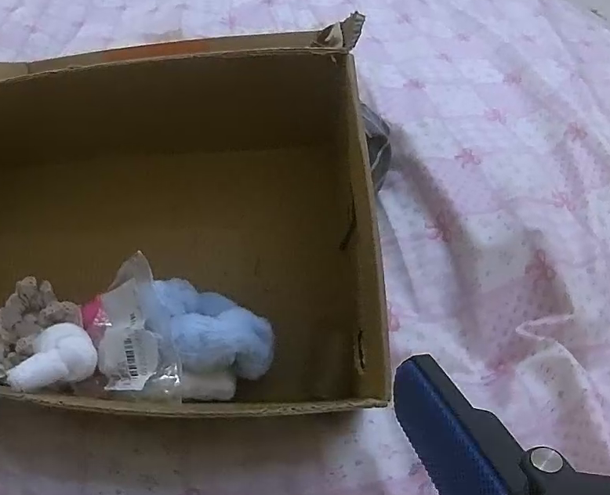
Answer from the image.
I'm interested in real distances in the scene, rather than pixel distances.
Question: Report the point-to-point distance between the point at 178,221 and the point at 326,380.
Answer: ~5.6 inches

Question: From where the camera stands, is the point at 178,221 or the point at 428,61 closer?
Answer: the point at 178,221

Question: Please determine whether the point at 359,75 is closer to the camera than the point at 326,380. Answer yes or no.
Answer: no

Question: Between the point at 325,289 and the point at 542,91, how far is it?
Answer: ~13.8 inches

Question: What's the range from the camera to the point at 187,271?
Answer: ~11.9 inches

